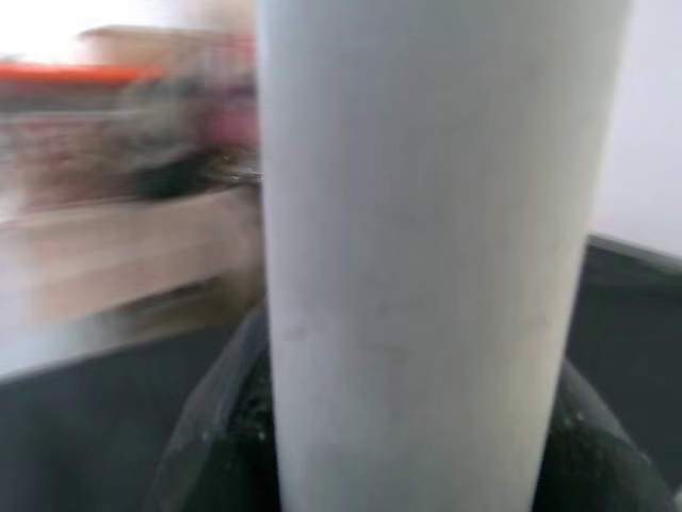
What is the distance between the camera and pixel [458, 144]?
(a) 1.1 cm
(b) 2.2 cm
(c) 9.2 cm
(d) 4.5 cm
d
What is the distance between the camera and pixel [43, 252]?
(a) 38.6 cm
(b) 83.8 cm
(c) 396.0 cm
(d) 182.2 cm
b
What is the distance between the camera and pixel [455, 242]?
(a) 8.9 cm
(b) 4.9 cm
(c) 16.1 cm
b
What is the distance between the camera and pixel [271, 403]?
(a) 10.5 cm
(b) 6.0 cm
b
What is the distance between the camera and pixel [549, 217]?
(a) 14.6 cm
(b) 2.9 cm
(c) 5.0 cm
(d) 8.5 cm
c
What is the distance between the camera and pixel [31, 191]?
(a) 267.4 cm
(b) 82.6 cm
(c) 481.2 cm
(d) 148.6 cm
b
